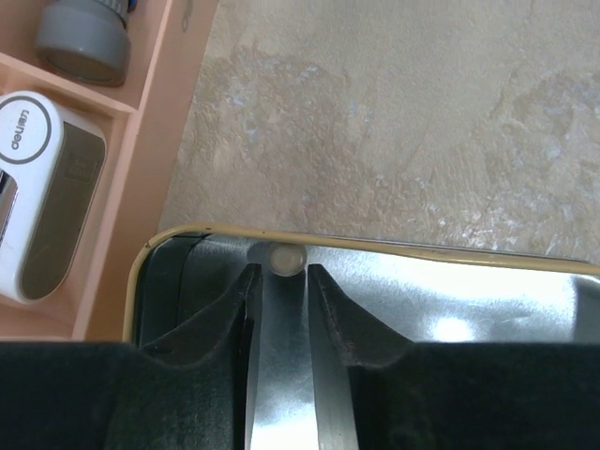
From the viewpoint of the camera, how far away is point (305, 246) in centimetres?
16.6

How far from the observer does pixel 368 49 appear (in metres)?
0.177

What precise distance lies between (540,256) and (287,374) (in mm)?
116

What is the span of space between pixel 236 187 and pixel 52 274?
76 millimetres

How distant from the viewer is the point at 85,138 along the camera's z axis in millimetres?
131

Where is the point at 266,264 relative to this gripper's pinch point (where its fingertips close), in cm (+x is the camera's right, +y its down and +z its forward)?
(-0.8, -0.1, 1.7)

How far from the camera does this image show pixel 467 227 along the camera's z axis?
0.172m

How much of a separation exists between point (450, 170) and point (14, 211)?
160mm

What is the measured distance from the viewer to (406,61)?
0.176 m

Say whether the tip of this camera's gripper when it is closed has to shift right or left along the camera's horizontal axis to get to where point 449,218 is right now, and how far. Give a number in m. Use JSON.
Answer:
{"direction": "right", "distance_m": 0.068}

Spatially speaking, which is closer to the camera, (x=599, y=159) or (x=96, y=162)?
(x=96, y=162)

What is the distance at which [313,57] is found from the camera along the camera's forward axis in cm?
17.7

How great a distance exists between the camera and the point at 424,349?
3.8 centimetres

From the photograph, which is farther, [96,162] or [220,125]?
[220,125]

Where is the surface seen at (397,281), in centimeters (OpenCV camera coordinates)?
(3.9, 2.3, 16.7)

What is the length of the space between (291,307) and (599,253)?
131mm

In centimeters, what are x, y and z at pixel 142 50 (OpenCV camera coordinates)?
(-6.6, -7.3, 16.9)

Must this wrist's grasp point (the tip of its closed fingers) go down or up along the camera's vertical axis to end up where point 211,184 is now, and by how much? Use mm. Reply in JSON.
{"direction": "up", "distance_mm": 35}

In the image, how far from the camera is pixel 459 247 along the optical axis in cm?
17.1

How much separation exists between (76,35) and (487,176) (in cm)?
16.9

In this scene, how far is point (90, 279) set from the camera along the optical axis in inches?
5.15

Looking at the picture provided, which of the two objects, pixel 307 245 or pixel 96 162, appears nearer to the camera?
pixel 96 162

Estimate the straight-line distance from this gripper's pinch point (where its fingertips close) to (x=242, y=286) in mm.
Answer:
34

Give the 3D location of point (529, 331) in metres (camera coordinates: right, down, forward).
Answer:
(0.092, 0.043, 0.164)

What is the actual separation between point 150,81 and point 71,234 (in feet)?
0.193
